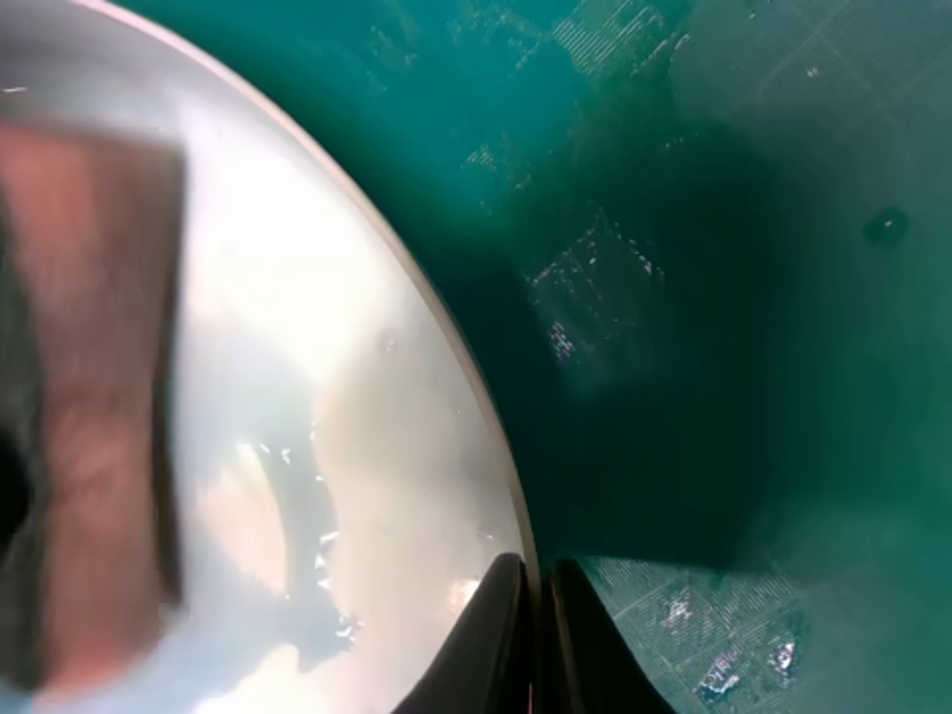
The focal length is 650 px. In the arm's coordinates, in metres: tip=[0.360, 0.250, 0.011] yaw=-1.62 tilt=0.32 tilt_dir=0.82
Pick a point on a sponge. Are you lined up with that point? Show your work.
Sponge: at (42, 397)
Spot straight below the gripper: (551, 548)
Gap right in the image ≈ -0.078 m
Gap up in the image ≈ 0.025 m
Image right, in the arm's axes = (cos(yaw), sin(yaw)) = (cos(-1.62), sin(-1.62)) = (-0.049, -0.999)
Image up, in the arm's axes = (-sin(yaw), cos(yaw)) = (0.999, -0.049)
Move = gap right · image right + gap up · image up = -0.078 · (-0.049, -0.999) + 0.025 · (0.999, -0.049) = (0.029, 0.077) m
Target = tip + move = (0.360, 0.250) + (0.029, 0.077) = (0.389, 0.327) m
Distance to move = √(0.029² + 0.077²) = 0.082 m
Lined up (within 0.02 m)? 0.082 ≥ 0.02, so no
